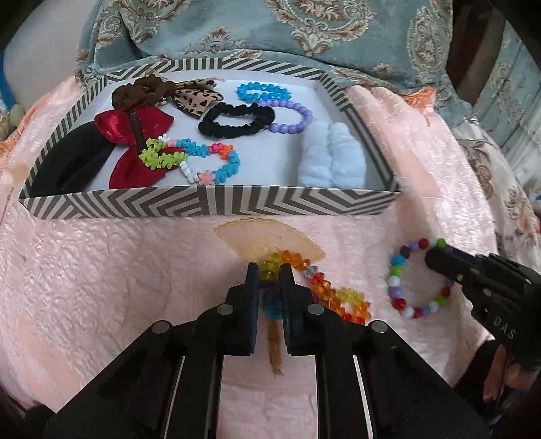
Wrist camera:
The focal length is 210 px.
1. Which object lies further away from the lens, pixel x=317, y=315 or pixel x=254, y=45? Tell me briefly.
Ranking pixel x=317, y=315 and pixel x=254, y=45 by depth, the farther comes out as pixel x=254, y=45.
2. I'd like to know the distance between pixel x=152, y=131 and pixel x=139, y=229. Tell me briefly.
Going straight from pixel x=152, y=131 to pixel x=139, y=229 covers 9.3 centimetres.
3. What's the straight distance from pixel x=317, y=315 over to pixel x=216, y=337? Tell me briefly.
The real-world distance between pixel x=317, y=315 and pixel x=216, y=337 is approximately 3.9 centimetres.
